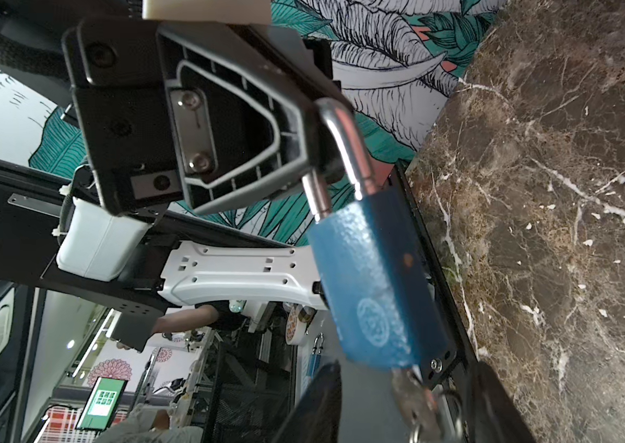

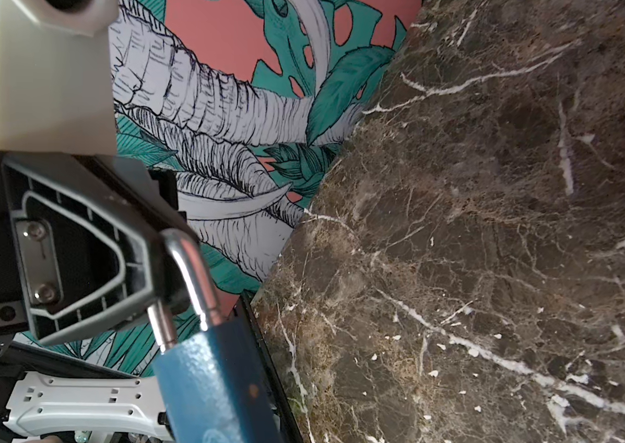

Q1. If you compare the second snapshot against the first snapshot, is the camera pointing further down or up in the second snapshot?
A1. up

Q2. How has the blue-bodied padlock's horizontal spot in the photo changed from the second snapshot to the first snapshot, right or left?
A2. right

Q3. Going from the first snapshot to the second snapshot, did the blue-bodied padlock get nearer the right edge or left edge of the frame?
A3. left edge

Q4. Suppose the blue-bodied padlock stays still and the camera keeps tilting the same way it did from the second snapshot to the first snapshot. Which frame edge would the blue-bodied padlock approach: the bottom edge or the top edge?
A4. the top edge

